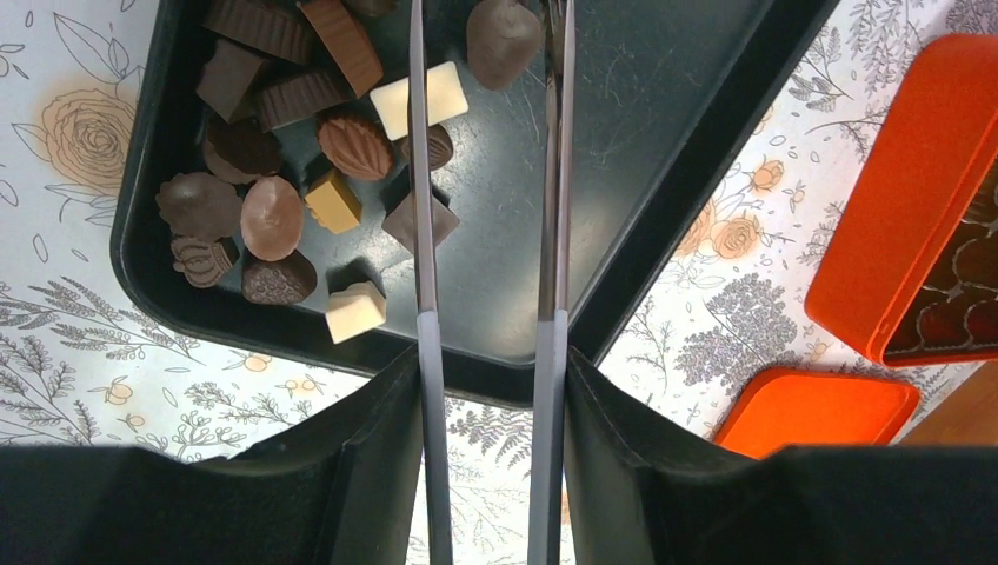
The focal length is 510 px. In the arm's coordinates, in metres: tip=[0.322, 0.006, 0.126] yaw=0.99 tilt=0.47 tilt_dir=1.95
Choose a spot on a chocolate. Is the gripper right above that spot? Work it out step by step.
Chocolate: pixel (272, 223)
Where the gripper would land: (494, 352)
Offset right in the image ≈ -0.069 m
Offset up in the image ≈ 0.011 m
Image right, in the arm's axes = (cos(yaw), sin(yaw)) = (cos(0.99), sin(0.99)) = (0.549, 0.836)
Image up, in the arm's axes = (-sin(yaw), cos(yaw)) = (-0.836, 0.549)
Move = offset right * image right + offset up * image up = -0.069 * (0.549, 0.836) + 0.011 * (-0.836, 0.549) = (-0.047, -0.052) m
New position = tip + move = (0.322, 0.006) + (-0.047, -0.052) = (0.275, -0.046) m
Distance to move = sqrt((-0.047)^2 + (-0.052)^2) = 0.070 m
Lined up (within 0.02 m)? 0.070 >= 0.02, so no
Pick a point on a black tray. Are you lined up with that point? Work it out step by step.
Black tray: pixel (687, 64)
Where the gripper would land: (494, 352)
Offset right in the image ≈ 0.129 m
Offset up in the image ≈ 0.068 m
Image right, in the arm's axes = (cos(yaw), sin(yaw)) = (cos(0.99), sin(0.99)) = (0.549, 0.836)
Image up, in the arm's axes = (-sin(yaw), cos(yaw)) = (-0.836, 0.549)
Move = offset right * image right + offset up * image up = 0.129 * (0.549, 0.836) + 0.068 * (-0.836, 0.549) = (0.014, 0.145) m
New position = tip + move = (0.322, 0.006) + (0.014, 0.145) = (0.336, 0.151) m
Distance to move = sqrt(0.014^2 + 0.145^2) = 0.146 m
Lined up (within 0.02 m)? 0.146 >= 0.02, so no
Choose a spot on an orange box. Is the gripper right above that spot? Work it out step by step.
Orange box: pixel (903, 294)
Where the gripper would land: (494, 352)
Offset right in the image ≈ 0.254 m
Offset up in the image ≈ -0.048 m (measured in the arm's xy plane; from this camera angle, the point appears above the landing spot)
Image right, in the arm's axes = (cos(yaw), sin(yaw)) = (cos(0.99), sin(0.99)) = (0.549, 0.836)
Image up, in the arm's axes = (-sin(yaw), cos(yaw)) = (-0.836, 0.549)
Move = offset right * image right + offset up * image up = 0.254 * (0.549, 0.836) + (-0.048) * (-0.836, 0.549) = (0.180, 0.186) m
New position = tip + move = (0.322, 0.006) + (0.180, 0.186) = (0.502, 0.192) m
Distance to move = sqrt(0.180^2 + 0.186^2) = 0.259 m
Lined up (within 0.02 m)? 0.259 >= 0.02, so no
